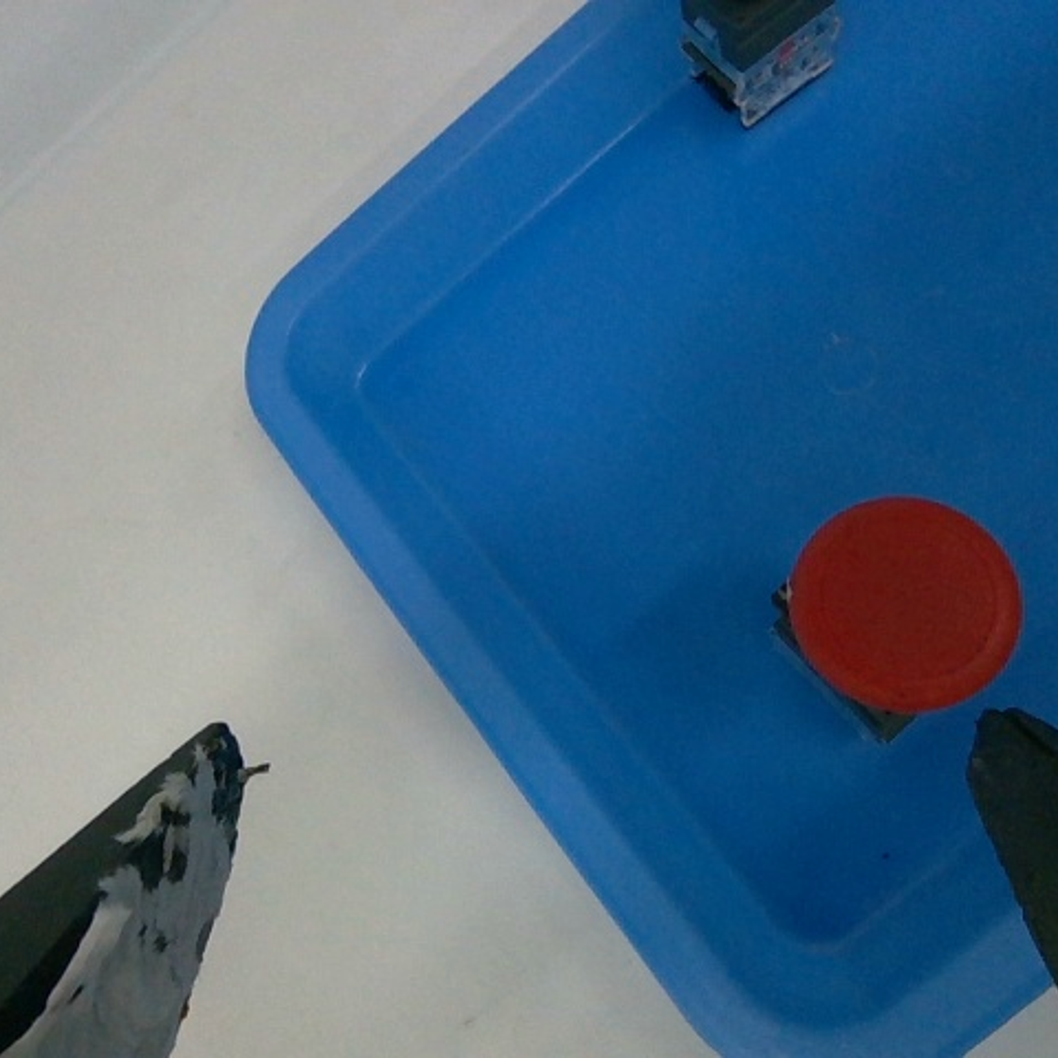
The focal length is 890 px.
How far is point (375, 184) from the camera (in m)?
0.306
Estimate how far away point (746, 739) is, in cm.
22.3
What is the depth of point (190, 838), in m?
0.086
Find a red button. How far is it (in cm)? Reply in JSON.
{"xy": [907, 602], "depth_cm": 15.2}
